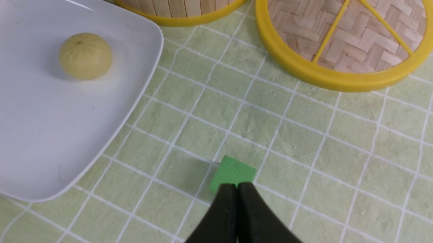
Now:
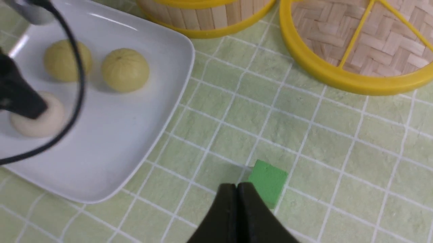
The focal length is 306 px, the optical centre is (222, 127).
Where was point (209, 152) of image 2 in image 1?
[174, 146]
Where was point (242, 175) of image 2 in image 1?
[208, 171]
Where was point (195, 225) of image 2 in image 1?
[154, 225]
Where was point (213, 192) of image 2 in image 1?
[178, 190]
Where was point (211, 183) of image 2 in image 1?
[174, 180]
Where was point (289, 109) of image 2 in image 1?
[260, 104]
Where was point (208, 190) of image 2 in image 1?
[171, 187]
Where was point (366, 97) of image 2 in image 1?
[339, 93]
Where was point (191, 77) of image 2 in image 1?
[159, 67]
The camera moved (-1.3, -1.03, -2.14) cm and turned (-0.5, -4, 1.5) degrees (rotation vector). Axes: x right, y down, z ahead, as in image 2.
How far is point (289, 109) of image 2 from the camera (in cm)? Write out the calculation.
In image 1: (260, 104)
Lens distortion: small
With the camera's turn undone = (260, 104) rotated by (0.5, 4, -1.5) degrees = (281, 100)
Shift in y = 100 − 109 = -9 px, too small to triangulate
Depth by eye ≈ 37.3 cm
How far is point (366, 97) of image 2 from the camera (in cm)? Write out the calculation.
In image 1: (339, 93)
Lens distortion: small
With the camera's turn undone = (339, 93) rotated by (0.5, 4, -1.5) degrees = (363, 86)
Shift in y = 86 − 97 = -11 px
Pixels from centre = 86 − 127 = -41 px
Depth = (focal length × move down − pixels from centre × move ahead) ÷ shift = (306 × (-1.03) − (-41) × (-2.14)) ÷ (-11) = (-315.18 − 87.74) ÷ (-11) = -402.92 ÷ (-11) = 36.6 cm
